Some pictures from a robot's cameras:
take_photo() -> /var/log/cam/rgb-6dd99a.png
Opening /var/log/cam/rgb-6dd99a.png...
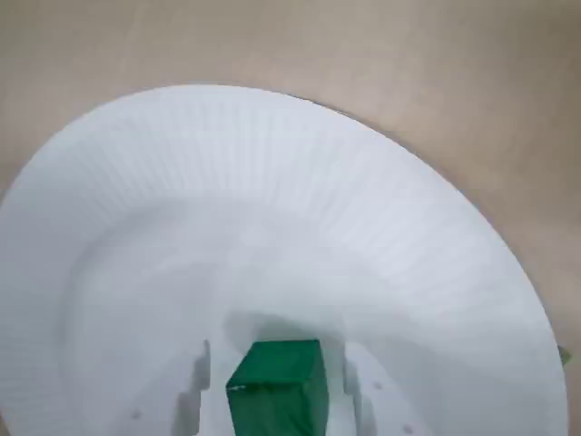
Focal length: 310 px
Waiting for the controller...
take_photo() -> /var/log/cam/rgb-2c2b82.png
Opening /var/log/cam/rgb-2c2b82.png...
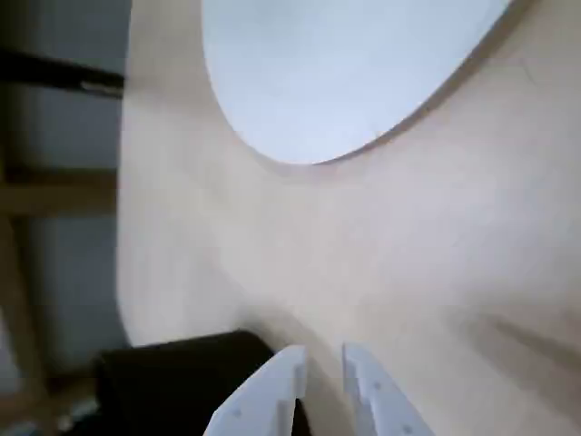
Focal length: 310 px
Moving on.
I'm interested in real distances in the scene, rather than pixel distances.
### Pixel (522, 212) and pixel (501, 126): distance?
0.029 m

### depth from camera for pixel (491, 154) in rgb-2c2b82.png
0.108 m

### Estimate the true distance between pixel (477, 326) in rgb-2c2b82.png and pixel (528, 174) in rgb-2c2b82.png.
0.055 m

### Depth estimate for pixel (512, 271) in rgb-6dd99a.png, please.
0.074 m

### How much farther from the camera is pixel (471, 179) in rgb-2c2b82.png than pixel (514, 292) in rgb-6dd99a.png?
0.038 m

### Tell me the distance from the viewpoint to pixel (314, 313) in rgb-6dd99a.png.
0.103 m

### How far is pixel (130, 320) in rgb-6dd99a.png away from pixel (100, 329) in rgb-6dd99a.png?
0.014 m

